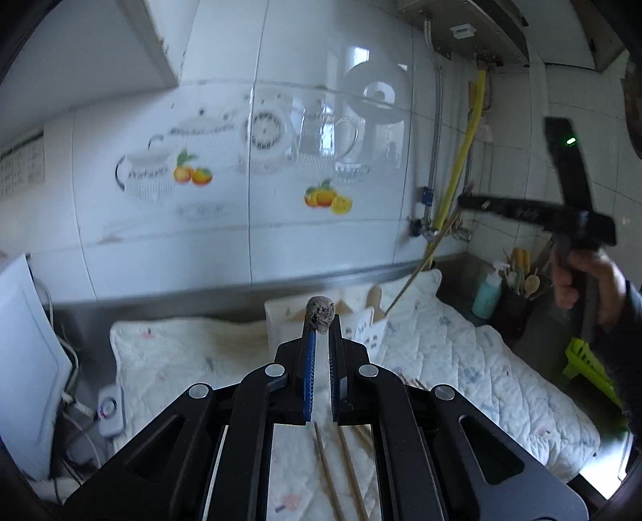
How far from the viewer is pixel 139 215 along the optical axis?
1.049 ft

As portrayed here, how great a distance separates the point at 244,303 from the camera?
17.19 inches

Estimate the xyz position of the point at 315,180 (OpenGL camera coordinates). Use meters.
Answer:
(-0.013, 0.141, -0.430)

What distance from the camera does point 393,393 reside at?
65 mm

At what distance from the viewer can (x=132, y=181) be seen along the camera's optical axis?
293 millimetres

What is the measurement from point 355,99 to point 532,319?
781mm

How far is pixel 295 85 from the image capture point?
342 millimetres

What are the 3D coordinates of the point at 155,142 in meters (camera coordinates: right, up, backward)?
(-0.261, 0.181, -0.288)

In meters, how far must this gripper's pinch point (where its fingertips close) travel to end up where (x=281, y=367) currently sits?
0.054

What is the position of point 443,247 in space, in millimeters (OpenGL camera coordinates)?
(341, 33, -646)

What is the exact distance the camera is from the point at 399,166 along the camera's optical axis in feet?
1.610

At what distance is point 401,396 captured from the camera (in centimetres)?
6.3

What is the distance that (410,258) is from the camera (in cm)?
61.1

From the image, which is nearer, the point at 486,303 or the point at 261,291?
the point at 261,291

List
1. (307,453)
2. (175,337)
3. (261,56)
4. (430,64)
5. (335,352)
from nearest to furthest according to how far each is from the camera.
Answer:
(335,352) < (307,453) < (261,56) < (175,337) < (430,64)

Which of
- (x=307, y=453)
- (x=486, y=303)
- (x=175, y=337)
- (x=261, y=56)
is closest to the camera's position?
(x=307, y=453)

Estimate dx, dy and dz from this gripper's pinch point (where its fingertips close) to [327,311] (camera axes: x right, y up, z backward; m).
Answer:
(0.003, 0.006, -0.006)

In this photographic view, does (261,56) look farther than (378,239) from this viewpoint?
No

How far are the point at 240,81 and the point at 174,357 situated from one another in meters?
0.495

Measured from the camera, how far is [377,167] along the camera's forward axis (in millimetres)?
469

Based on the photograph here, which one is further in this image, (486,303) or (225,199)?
(486,303)

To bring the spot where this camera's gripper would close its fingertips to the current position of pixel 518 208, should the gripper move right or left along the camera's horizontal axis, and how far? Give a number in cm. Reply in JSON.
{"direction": "right", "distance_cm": 16.3}

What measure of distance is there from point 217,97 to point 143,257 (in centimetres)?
29.3

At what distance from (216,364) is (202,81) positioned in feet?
1.581

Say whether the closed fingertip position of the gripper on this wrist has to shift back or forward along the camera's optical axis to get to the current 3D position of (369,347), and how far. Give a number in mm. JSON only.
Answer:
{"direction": "forward", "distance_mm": 267}

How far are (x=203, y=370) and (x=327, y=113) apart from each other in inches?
19.91

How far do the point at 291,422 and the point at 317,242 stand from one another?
426mm
